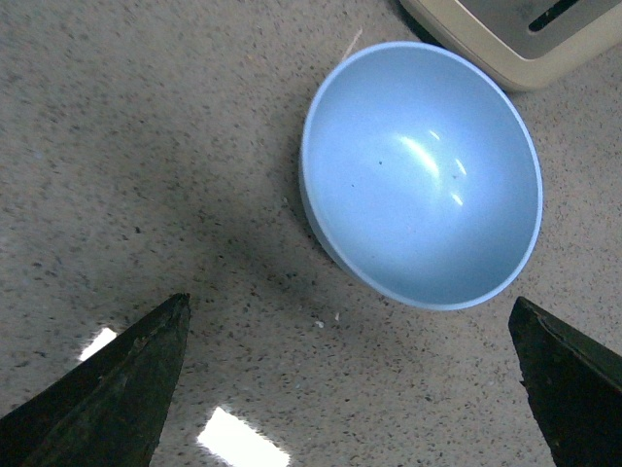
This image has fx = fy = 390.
<question>Should the jaws be shifted right to match up with the blue bowl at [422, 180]?
a) No b) Yes</question>
<answer>b)</answer>
<question>How far must the jaws travel forward to reach the level of the blue bowl?
a) 150mm b) 287mm</question>
<answer>a)</answer>
